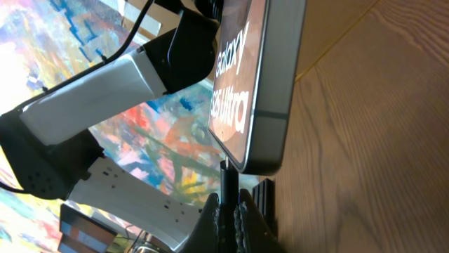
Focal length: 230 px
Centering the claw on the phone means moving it 0.3 inches to the right and 2.2 inches up.
